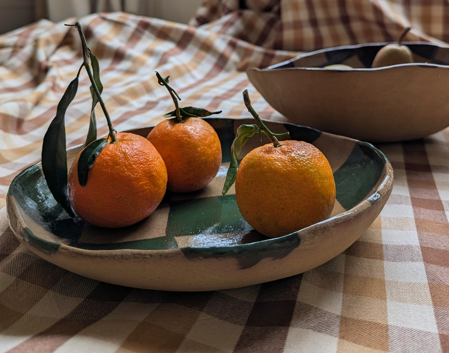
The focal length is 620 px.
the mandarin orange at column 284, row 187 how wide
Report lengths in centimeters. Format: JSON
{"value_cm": 6.5}
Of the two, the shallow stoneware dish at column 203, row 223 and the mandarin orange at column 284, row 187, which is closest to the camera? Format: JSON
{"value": "mandarin orange"}
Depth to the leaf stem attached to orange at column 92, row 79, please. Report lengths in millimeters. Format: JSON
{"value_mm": 424}
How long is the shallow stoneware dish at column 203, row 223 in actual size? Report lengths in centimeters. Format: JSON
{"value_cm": 25.1}
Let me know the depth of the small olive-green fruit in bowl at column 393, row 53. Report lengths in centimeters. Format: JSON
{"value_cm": 67.7}
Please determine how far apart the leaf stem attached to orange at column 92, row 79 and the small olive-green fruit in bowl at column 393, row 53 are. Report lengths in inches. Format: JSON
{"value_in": 15.0}
